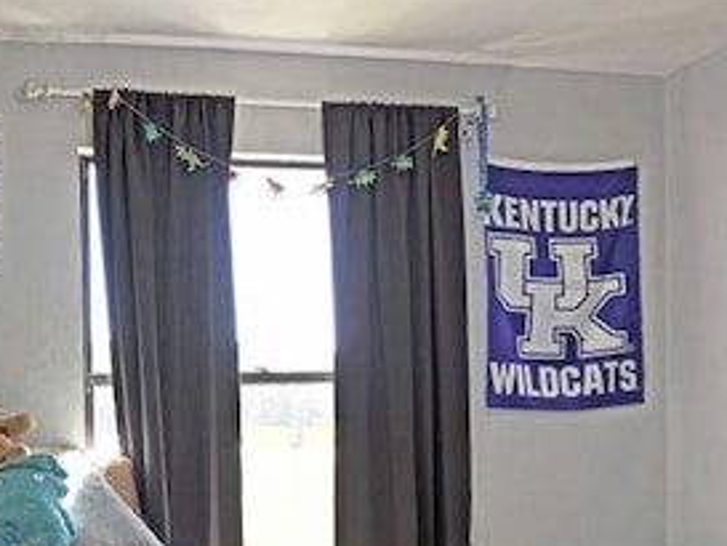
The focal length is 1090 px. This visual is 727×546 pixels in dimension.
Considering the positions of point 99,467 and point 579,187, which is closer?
point 99,467

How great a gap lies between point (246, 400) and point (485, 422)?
854mm

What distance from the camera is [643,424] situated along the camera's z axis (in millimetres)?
4157

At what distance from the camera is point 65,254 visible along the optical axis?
3500mm

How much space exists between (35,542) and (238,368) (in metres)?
1.08

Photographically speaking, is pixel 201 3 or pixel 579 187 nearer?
pixel 201 3

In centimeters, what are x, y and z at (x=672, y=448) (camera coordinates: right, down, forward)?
(112, 66, 416)

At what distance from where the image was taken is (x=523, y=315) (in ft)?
13.0

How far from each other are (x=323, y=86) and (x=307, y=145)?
8.2 inches

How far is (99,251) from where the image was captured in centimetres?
357

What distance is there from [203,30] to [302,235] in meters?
0.76

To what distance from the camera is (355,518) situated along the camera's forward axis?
3644 millimetres

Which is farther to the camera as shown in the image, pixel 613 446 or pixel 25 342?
pixel 613 446

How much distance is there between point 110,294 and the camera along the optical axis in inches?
135

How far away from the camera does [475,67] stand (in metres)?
4.04

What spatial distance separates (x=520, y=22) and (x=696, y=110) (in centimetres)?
88

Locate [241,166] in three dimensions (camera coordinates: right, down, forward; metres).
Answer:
(-0.42, -0.36, 3.76)

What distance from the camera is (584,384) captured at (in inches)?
160

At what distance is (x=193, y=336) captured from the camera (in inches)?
138

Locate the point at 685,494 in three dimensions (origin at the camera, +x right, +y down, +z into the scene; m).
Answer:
(1.15, 0.81, 4.09)

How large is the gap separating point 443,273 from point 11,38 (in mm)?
1628
